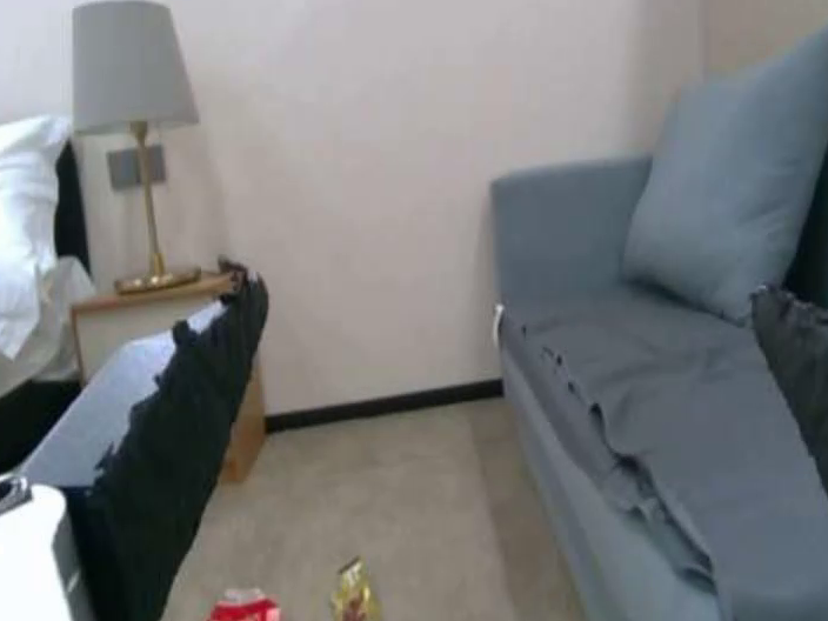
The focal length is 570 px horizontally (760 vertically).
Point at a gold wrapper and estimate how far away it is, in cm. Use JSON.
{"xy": [355, 607], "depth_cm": 107.0}
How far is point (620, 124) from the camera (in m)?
1.914
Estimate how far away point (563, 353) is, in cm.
111.2
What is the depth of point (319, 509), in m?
1.436
